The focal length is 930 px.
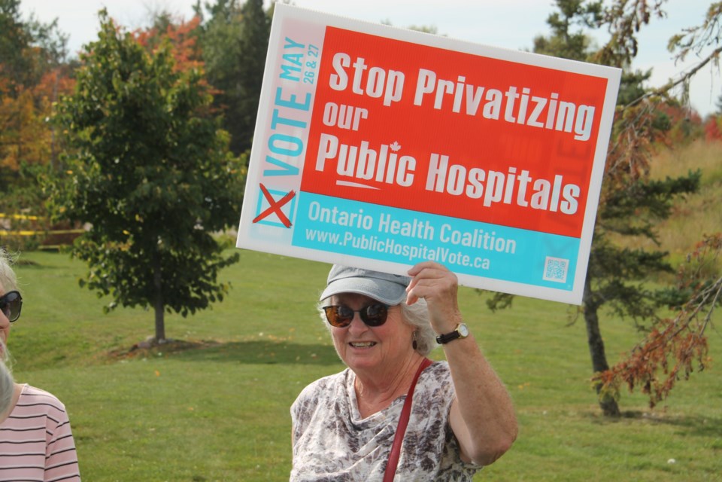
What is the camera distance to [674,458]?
33.2 ft

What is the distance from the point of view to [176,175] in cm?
1839

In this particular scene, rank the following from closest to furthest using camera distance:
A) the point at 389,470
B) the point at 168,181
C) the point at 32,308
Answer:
1. the point at 389,470
2. the point at 168,181
3. the point at 32,308

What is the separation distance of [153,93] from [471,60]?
51.9ft

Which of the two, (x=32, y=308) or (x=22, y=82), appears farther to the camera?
(x=22, y=82)

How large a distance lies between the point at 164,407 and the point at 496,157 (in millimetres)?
9600

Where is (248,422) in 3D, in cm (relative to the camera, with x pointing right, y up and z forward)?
(-138, -222, 1136)

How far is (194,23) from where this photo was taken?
78.8m

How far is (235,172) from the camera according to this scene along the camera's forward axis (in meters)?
19.7

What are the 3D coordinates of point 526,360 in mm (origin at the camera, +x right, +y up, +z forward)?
(3316, -2384, 18547)

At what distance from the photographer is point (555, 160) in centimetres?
338

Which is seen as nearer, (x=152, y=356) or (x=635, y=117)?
(x=635, y=117)

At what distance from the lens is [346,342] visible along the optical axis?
3537 millimetres

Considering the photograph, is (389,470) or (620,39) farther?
(620,39)

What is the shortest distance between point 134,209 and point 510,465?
449 inches

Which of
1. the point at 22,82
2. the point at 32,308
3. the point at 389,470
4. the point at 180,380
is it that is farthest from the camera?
the point at 22,82

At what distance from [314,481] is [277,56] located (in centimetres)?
153

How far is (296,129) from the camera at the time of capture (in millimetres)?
3318

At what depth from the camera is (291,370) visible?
627 inches

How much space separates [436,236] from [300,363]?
1379cm

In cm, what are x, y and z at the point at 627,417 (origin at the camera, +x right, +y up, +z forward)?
(373, -247, 1298)

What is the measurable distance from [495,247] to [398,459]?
2.71 feet

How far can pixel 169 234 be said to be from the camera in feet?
62.0
